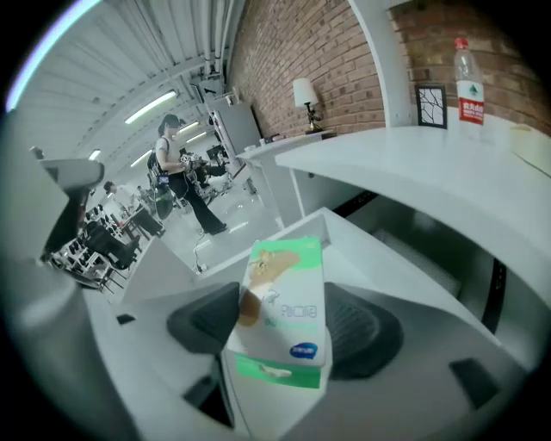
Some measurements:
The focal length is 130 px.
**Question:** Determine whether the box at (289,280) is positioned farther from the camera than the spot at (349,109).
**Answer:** no

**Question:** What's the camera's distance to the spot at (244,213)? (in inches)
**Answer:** Around 76 inches.

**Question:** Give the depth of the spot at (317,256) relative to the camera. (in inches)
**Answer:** It's 4 inches away.

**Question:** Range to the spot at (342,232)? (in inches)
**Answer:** I'd estimate 9 inches.

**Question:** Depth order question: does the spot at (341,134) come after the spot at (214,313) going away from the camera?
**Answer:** yes

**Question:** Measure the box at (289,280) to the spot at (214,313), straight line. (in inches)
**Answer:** Around 2 inches.

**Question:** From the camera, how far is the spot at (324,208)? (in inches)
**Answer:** 10 inches.

